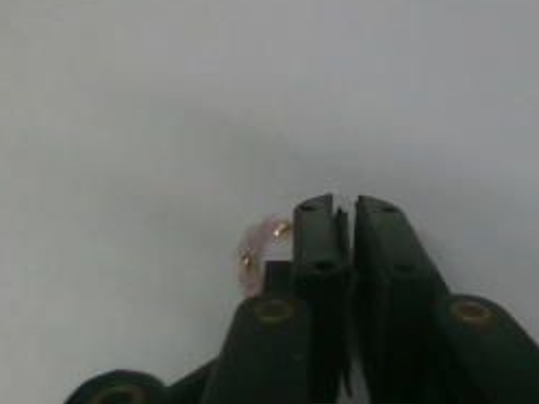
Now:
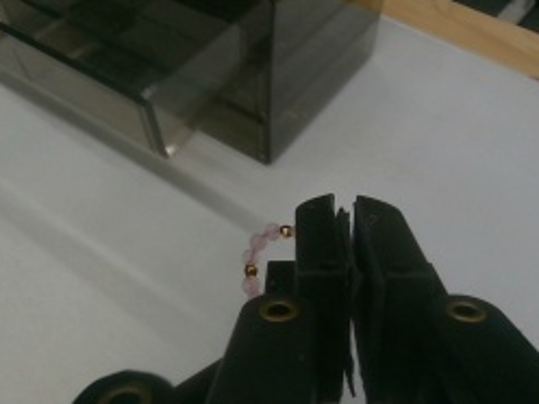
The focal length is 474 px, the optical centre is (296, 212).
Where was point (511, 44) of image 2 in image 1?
out of view
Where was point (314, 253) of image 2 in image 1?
on the gripper
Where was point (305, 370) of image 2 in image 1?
on the gripper
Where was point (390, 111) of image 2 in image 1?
out of view
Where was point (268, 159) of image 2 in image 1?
out of view
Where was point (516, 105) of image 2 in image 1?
out of view
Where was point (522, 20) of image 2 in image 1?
out of view
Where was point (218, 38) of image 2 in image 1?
out of view
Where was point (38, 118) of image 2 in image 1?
out of view
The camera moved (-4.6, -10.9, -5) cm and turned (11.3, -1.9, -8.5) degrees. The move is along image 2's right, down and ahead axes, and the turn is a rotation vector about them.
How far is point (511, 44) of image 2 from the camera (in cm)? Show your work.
Match in image 1: out of view, so can't triangulate
Estimated depth ≈ 40.4 cm
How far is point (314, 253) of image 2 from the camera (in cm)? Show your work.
Match in image 1: it moves with the camera, so can't triangulate
Estimated depth ≈ 8.4 cm
